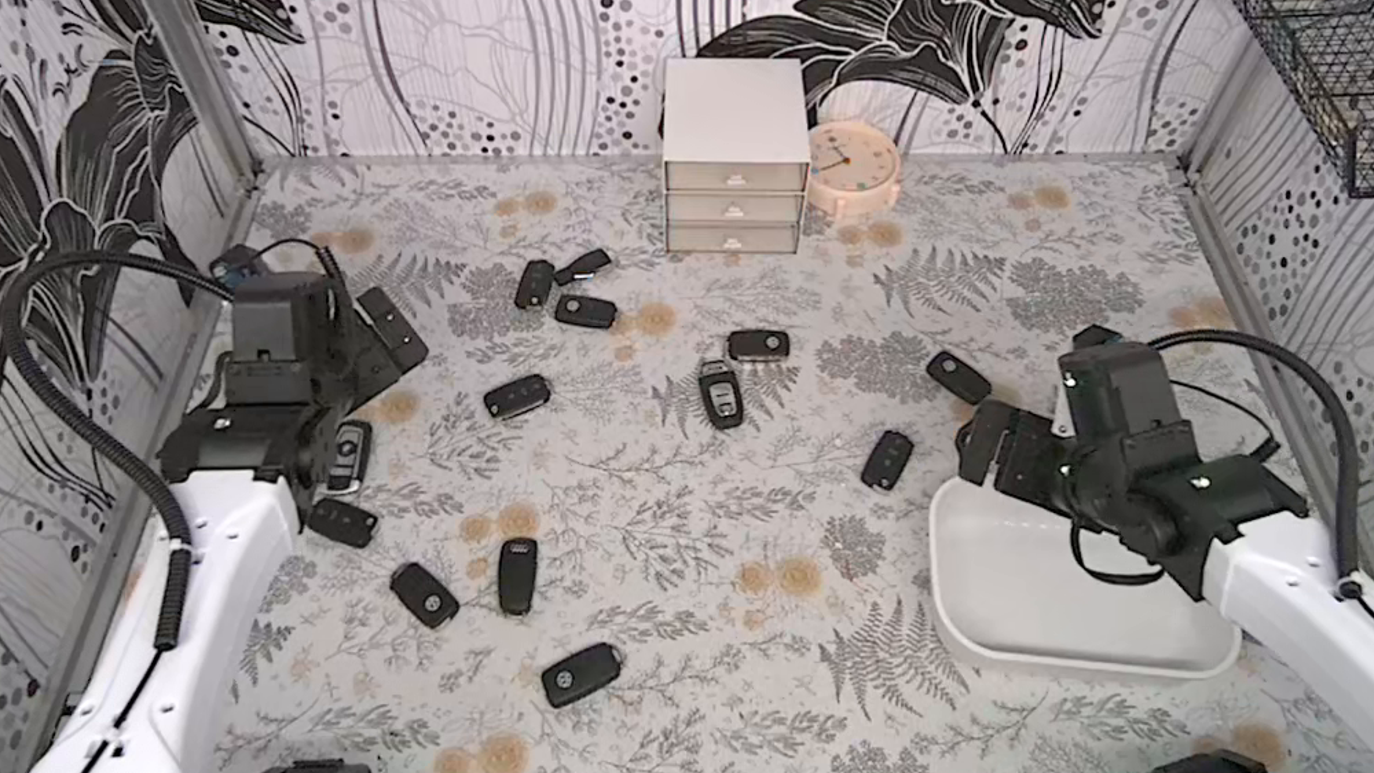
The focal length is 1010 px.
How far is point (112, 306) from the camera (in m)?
0.994
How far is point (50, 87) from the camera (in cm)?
89.3
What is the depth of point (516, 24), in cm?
112.8
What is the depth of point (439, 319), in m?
1.086
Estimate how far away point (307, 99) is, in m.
1.198
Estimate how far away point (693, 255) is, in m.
1.142
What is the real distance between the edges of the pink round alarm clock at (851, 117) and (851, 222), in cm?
13.9
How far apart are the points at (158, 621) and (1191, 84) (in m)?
1.184
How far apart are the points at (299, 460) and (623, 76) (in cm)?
70.6
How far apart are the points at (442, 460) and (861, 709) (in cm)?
44.6
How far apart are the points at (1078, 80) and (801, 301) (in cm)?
44.0
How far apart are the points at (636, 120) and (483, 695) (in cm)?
66.8
